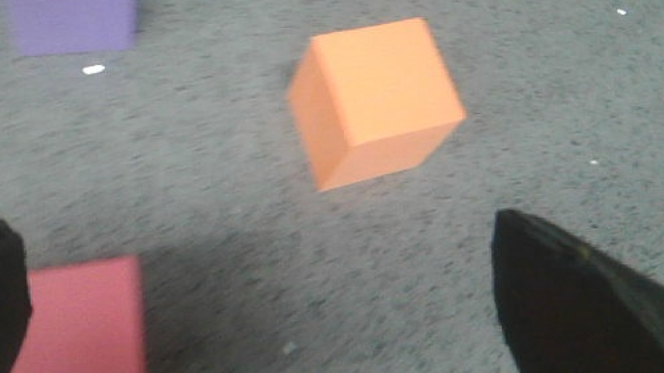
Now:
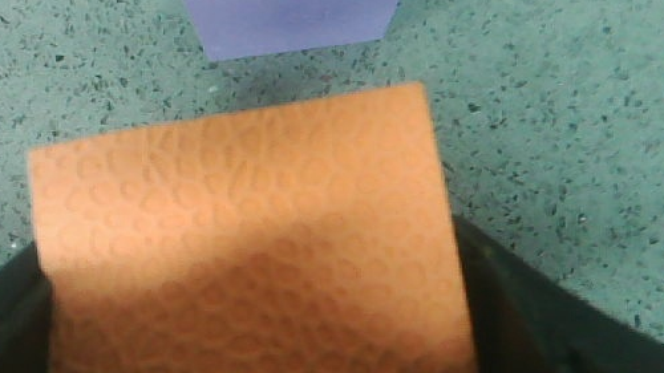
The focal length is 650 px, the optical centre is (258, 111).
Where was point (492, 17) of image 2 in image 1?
[195, 42]
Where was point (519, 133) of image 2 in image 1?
[208, 103]
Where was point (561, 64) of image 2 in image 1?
[233, 68]
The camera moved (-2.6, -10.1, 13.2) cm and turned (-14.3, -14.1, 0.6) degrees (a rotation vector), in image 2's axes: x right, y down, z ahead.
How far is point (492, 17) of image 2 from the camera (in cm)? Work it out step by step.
Match in image 1: (195, 42)
Lens distortion: small
Corrected for the turn = (195, 42) rotated by (14.3, 14.1, -0.6) degrees = (356, -132)
Parallax in y = -132 − 17 = -149 px
Pixels from centre = -132 − 111 = -243 px
Depth = (focal length × move down − pixels from centre × move ahead) / parallax = (650 × (-10.1) − (-243) × 13.2) / (-149) = (-6565 − (-3207.6)) / (-149) = -3357.4 / (-149) = 22.5 cm
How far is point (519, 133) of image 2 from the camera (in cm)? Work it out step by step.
Match in image 1: (208, 103)
Lens distortion: small
Corrected for the turn = (208, 103) rotated by (14.3, 14.1, -0.6) degrees = (370, -65)
Parallax in y = -65 − 133 = -198 px
Pixels from centre = -65 − 111 = -176 px
Depth = (focal length × move down − pixels from centre × move ahead) / parallax = (650 × (-10.1) − (-176) × 13.2) / (-198) = (-6565 − (-2323.2)) / (-198) = -4241.8 / (-198) = 21.4 cm
